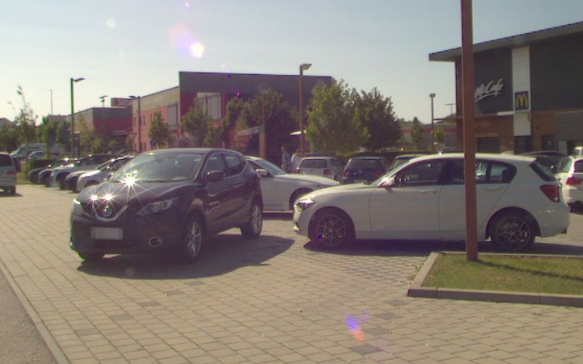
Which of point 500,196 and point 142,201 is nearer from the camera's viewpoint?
point 142,201

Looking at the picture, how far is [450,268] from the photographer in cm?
847

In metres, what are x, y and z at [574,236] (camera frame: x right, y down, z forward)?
(5.01, 0.91, 12.39)

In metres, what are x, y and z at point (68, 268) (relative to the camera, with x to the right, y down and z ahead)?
(-3.07, 1.14, 9.28)

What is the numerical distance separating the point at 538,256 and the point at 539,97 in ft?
140

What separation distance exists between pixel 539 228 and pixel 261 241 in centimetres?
445

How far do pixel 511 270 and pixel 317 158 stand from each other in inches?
805

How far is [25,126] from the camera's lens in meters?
46.0

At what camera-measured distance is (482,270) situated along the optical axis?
835cm

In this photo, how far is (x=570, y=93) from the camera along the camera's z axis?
1852 inches

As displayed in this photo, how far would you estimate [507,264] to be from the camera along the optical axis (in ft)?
29.0

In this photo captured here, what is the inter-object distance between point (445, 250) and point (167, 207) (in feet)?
14.4

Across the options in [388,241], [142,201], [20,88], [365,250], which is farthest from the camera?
[20,88]

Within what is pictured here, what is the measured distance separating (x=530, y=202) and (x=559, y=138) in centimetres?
3951

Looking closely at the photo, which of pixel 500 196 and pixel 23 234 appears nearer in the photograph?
pixel 500 196

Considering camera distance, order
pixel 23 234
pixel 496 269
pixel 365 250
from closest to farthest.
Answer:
1. pixel 496 269
2. pixel 365 250
3. pixel 23 234

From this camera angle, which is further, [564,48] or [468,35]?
[564,48]

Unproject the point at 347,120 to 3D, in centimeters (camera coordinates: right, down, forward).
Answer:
(282, -303, 3421)

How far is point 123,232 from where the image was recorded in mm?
8807

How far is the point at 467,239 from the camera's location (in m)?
10.2

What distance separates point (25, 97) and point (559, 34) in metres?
36.2

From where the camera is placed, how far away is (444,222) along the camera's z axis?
1029 cm

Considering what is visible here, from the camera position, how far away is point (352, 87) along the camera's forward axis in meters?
35.3
